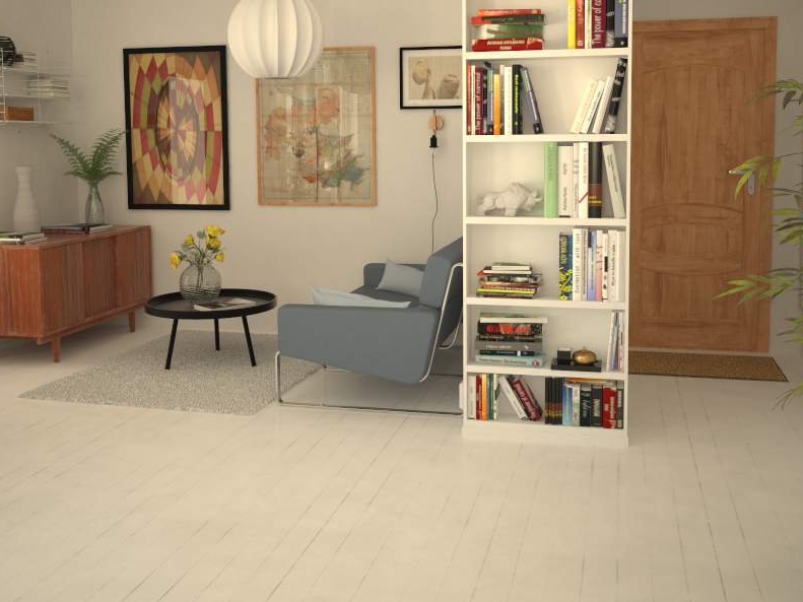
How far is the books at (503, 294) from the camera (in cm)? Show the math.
Edge pixels: (477, 292), (534, 294)
True size: about 25.5 cm
Size in pixels = sqrt((534 - 477)^2 + (294 - 292)^2) = 57 px
Focal length: about 900 px
Depth = focal length * true size / size in pixels = 900 * 25.5 / 57 = 402.6 cm
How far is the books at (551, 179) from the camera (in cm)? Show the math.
Edge pixels: (550, 142), (550, 218)
True size: about 33.4 cm
Size in pixels = 218 - 142 = 76 px
Depth = focal length * true size / size in pixels = 900 * 33.4 / 76 = 395.5 cm
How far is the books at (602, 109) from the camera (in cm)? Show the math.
Edge pixels: (612, 76), (595, 133)
True size: about 25.7 cm
Size in pixels = sqrt((612 - 595)^2 + (133 - 76)^2) = 59 px
Depth = focal length * true size / size in pixels = 900 * 25.7 / 59 = 392.0 cm
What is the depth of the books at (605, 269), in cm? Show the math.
Edge pixels: (605, 231), (605, 300)
True size: about 30.0 cm
Size in pixels = 300 - 231 = 69 px
Depth = focal length * true size / size in pixels = 900 * 30.0 / 69 = 391.3 cm
